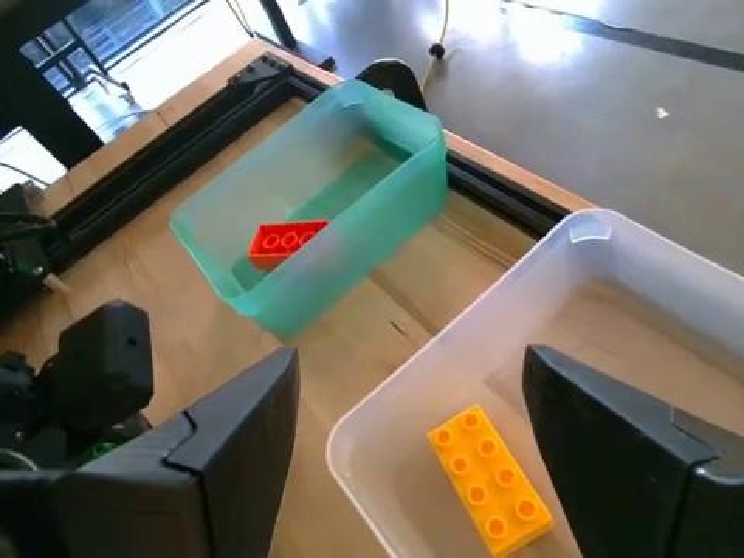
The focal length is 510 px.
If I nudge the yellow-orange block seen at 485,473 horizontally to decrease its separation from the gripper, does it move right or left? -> left
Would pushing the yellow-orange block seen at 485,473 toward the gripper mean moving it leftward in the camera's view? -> yes
